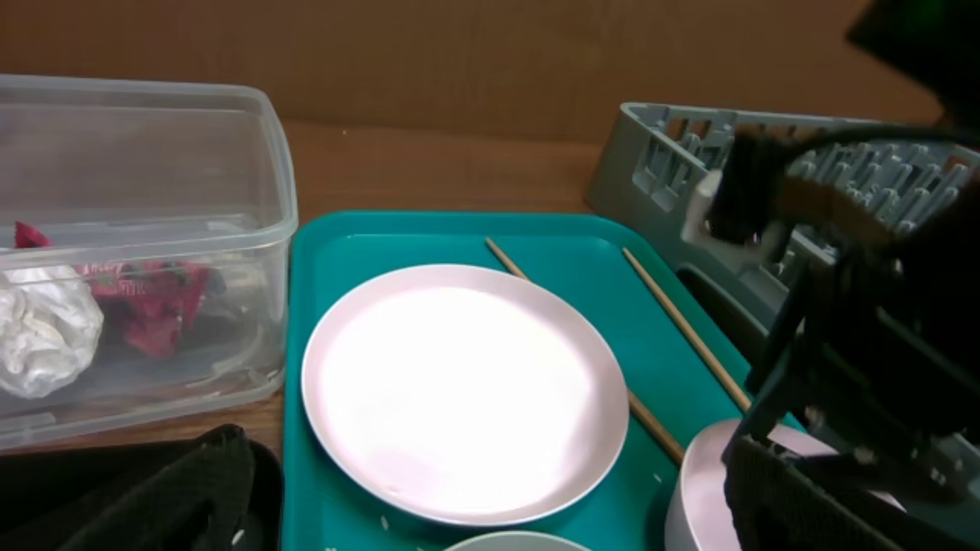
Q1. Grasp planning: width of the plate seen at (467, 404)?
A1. about 17.9 cm

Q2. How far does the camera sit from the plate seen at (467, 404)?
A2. about 28.6 cm

